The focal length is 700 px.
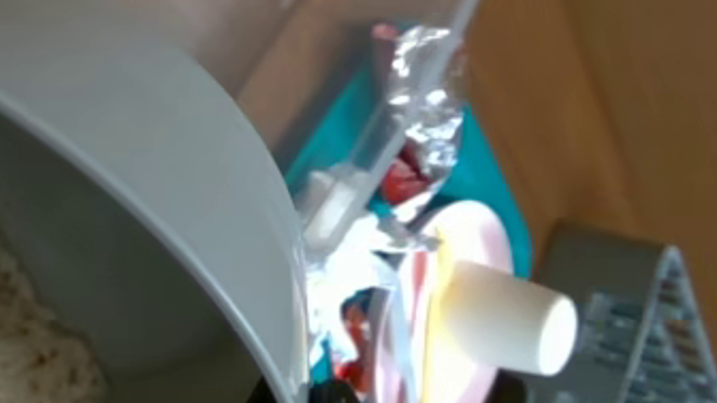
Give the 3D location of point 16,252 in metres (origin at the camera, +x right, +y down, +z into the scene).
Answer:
(-0.065, 0.010, 0.128)

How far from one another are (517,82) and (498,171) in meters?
0.09

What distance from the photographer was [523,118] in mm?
622

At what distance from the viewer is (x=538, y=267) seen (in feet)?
2.26

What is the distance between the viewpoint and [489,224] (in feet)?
1.78

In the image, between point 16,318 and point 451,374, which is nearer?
point 16,318

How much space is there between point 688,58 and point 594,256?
203 mm

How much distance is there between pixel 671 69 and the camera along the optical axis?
680 mm

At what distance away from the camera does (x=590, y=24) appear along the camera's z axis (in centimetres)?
67.6

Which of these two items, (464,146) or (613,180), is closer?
(464,146)

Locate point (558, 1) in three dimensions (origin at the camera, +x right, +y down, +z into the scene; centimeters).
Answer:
(18.3, -18.6, 64.5)

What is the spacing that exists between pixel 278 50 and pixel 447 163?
132 mm

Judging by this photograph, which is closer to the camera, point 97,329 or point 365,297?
point 97,329

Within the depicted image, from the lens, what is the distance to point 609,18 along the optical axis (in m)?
0.66

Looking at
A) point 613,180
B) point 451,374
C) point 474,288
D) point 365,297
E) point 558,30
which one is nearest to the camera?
point 365,297

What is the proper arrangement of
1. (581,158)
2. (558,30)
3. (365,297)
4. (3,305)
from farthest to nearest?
(581,158)
(558,30)
(365,297)
(3,305)

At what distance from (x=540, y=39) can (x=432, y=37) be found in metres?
0.34

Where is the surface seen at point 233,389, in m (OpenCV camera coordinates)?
(-0.024, 0.035, 0.132)

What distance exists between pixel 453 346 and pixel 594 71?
1.169 feet

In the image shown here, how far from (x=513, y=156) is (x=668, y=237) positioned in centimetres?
40.8

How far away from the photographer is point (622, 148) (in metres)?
0.81

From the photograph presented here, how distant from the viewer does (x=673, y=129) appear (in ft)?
2.45

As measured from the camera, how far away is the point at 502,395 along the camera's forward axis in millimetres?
641
